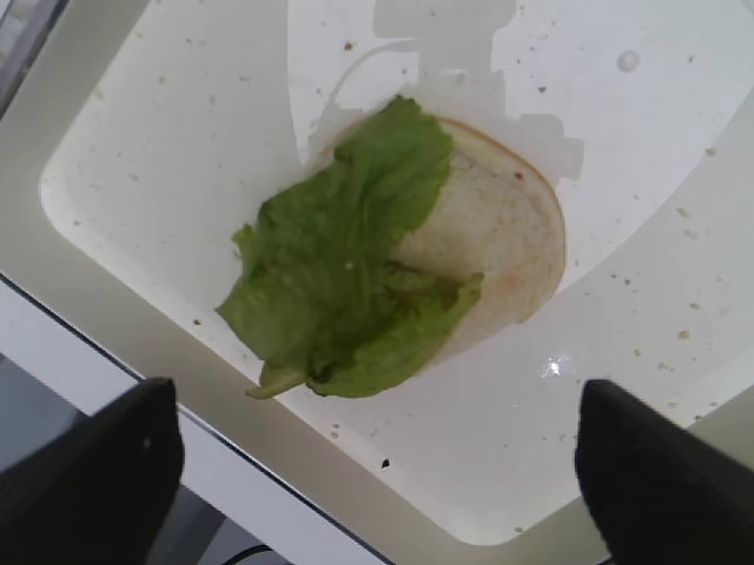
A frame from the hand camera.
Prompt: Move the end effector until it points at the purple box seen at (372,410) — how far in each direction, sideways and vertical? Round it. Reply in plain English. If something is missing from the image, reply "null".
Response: null

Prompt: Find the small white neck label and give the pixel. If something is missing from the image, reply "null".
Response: null

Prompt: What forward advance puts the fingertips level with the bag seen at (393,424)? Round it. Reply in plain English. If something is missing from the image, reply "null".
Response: null

